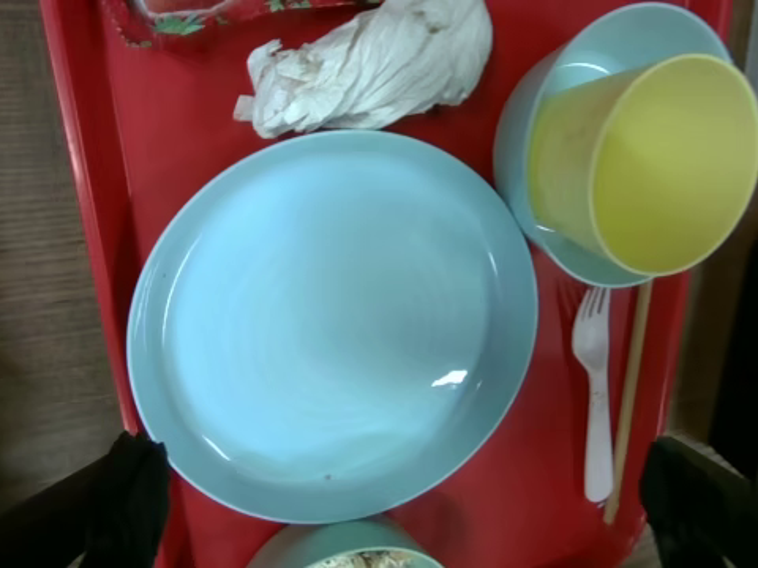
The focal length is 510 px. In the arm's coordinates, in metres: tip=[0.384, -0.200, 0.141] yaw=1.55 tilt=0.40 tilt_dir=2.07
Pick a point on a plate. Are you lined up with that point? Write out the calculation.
Plate: pixel (332, 325)
Spot straight below the gripper: (291, 281)
Error right in the image ≈ 0.018 m
Error up in the image ≈ -0.023 m
Image right, in the arm's axes = (cos(yaw), sin(yaw)) = (cos(1.55), sin(1.55)) = (0.021, 1.000)
Image up, in the arm's axes = (-sin(yaw), cos(yaw)) = (-1.000, 0.021)
Move = error right × image right + error up × image up = 0.018 × (0.021, 1.000) + (-0.023) × (-1.000, 0.021) = (0.023, 0.018) m
Goal = tip + move = (0.384, -0.200) + (0.023, 0.018) = (0.407, -0.182) m
Length of the move = √(0.023² + 0.018²) = 0.029 m
Lined up (within 0.02 m)? 0.029 ≥ 0.02, so no
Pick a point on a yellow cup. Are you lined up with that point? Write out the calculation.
Yellow cup: pixel (648, 202)
Spot straight below the gripper: (291, 281)
Error right in the image ≈ 0.136 m
Error up in the image ≈ 0.038 m
Image right, in the arm's axes = (cos(yaw), sin(yaw)) = (cos(1.55), sin(1.55)) = (0.021, 1.000)
Image up, in the arm's axes = (-sin(yaw), cos(yaw)) = (-1.000, 0.021)
Move = error right × image right + error up × image up = 0.136 × (0.021, 1.000) + 0.038 × (-1.000, 0.021) = (-0.035, 0.137) m
Goal = tip + move = (0.384, -0.200) + (-0.035, 0.137) = (0.349, -0.063) m
Length of the move = √((-0.035)² + 0.137²) = 0.141 m
Lined up (within 0.02 m)? 0.141 ≥ 0.02, so no
